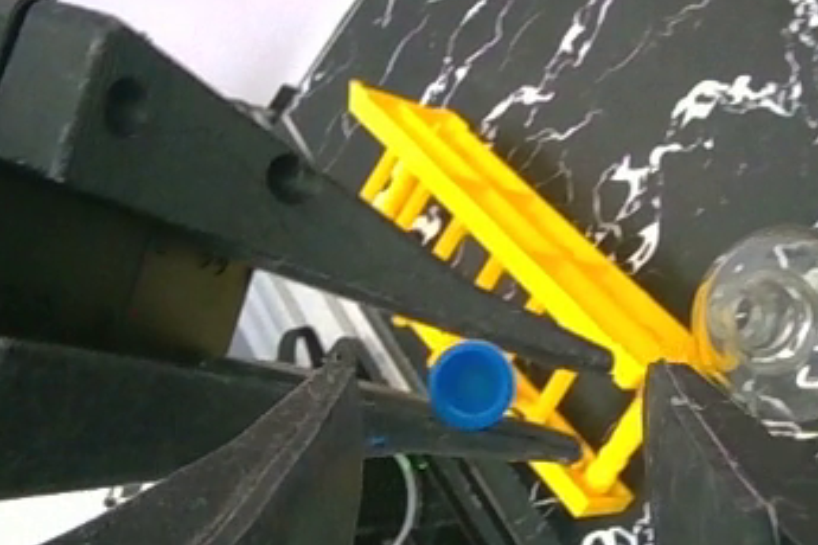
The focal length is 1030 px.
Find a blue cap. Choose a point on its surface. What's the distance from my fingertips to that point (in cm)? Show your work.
Where the fingertips would meet: at (464, 364), depth ≈ 14.9 cm
Blue cap: at (470, 380), depth ≈ 15.6 cm
Forward = object depth - fingertip depth = 15.6 - 14.9 = 0.7 cm
Right of the fingertips ≈ 0.1 cm
Down from the fingertips ≈ 0.3 cm
Straight-line distance = √(forward² + right² + down²) = √(0.7² + 0.1² + 0.3²) = 0.8 cm
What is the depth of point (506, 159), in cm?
57.7
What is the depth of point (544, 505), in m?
0.525
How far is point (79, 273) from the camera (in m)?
0.149
